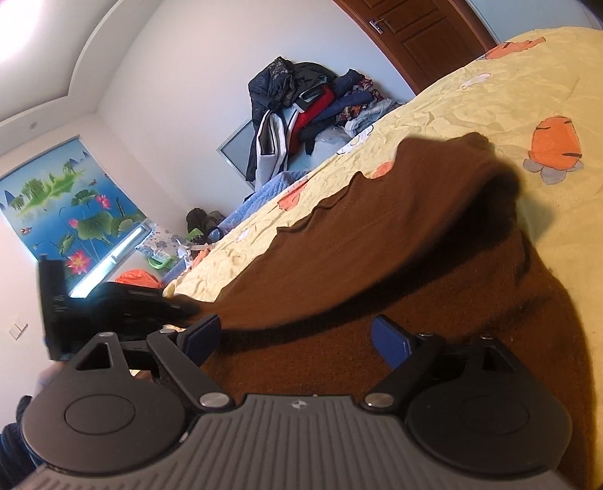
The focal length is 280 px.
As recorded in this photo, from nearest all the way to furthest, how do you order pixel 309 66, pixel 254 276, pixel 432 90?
1. pixel 254 276
2. pixel 432 90
3. pixel 309 66

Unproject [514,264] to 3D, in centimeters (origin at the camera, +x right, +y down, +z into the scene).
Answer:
(10.7, 0.5, 10.9)

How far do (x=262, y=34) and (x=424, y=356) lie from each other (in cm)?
267.7

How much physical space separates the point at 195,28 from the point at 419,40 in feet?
6.66

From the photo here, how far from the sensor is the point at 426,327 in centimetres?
13.4

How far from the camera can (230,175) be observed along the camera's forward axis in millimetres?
2802

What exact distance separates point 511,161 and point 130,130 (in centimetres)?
351.5

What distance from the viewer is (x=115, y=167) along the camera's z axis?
2.58 m

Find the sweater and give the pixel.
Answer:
[377, 234]

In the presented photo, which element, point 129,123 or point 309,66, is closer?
point 309,66

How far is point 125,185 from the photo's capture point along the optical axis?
2.61 meters

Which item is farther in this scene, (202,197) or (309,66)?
(202,197)

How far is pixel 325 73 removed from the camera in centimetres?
179.2

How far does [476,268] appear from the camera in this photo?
5.17 inches

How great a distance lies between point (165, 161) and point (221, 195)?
2.578 feet

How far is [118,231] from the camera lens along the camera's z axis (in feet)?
7.74

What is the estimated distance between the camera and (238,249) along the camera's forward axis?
60.1 centimetres

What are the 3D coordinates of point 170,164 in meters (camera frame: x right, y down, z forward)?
(-1.445, -1.005, 2.826)
